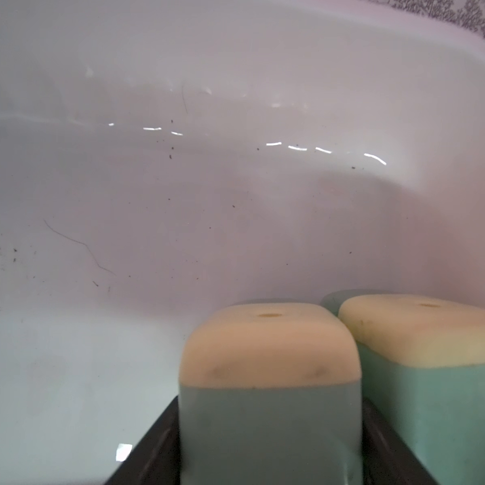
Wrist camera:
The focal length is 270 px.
Prompt: Give the lateral move that would center the gripper on the white tray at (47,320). [m]
Response: 0.114 m to the left

Prompt: How far is the white tray from me, looking through this camera? [m]
Response: 0.135 m

